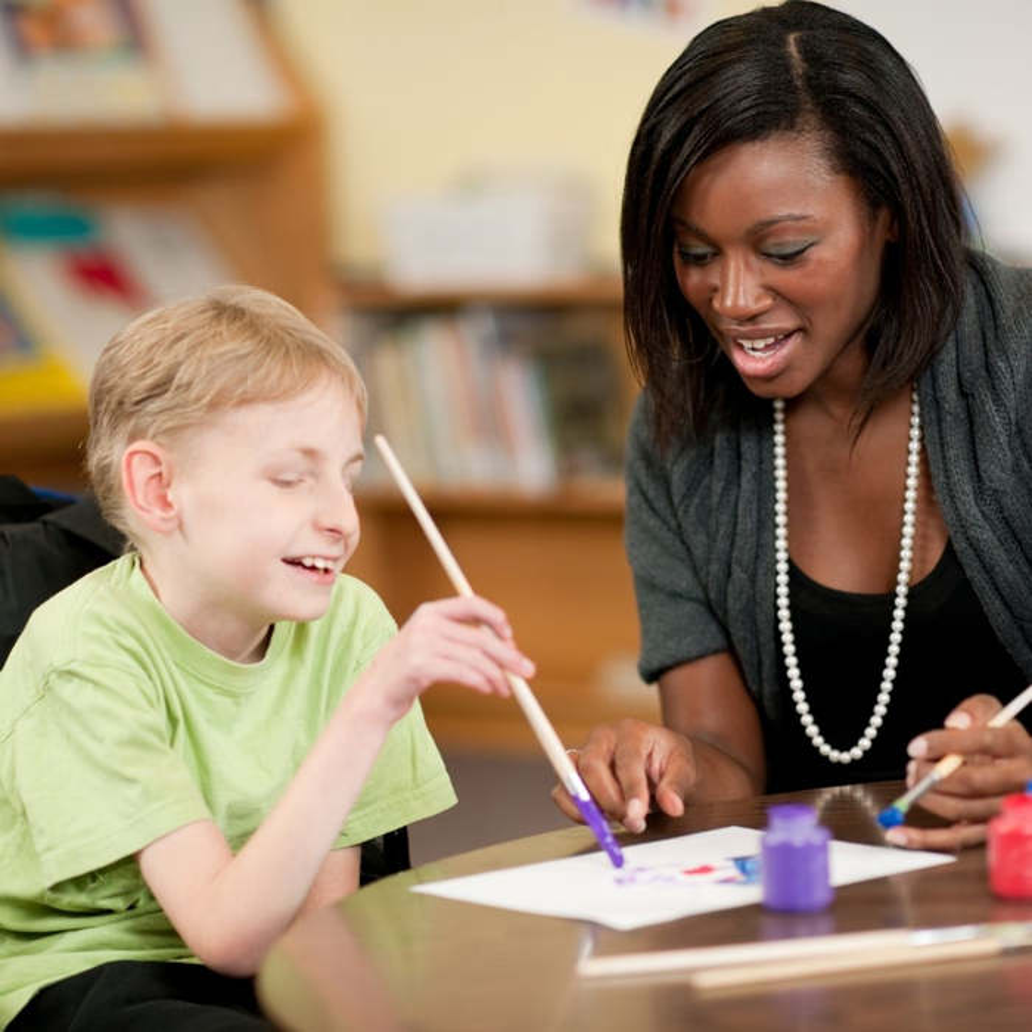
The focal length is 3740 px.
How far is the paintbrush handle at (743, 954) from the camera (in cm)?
180.3
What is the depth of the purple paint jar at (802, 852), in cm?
186.4
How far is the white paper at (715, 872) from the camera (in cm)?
194.2
